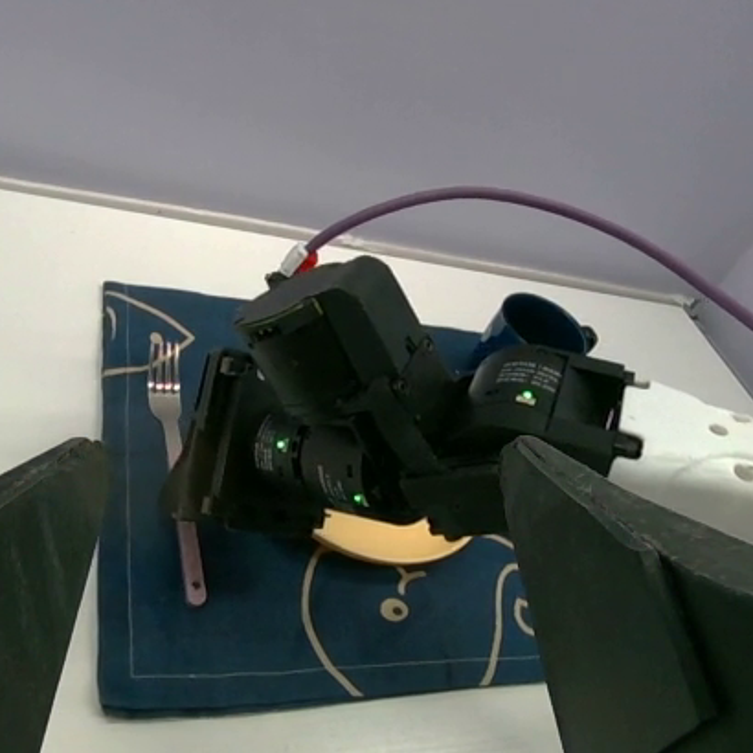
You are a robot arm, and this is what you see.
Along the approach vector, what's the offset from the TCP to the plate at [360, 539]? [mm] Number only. 150
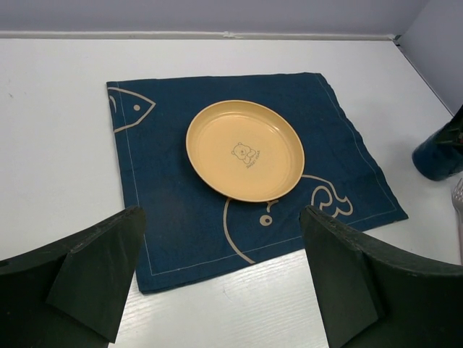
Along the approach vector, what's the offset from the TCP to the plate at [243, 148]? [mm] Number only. 263
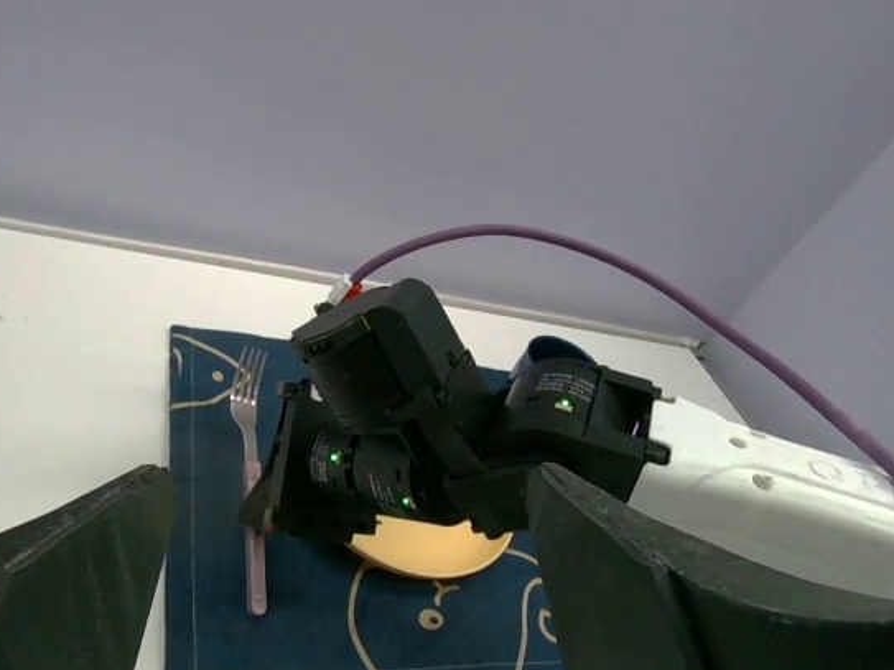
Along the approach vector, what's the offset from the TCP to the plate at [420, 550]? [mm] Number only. 158
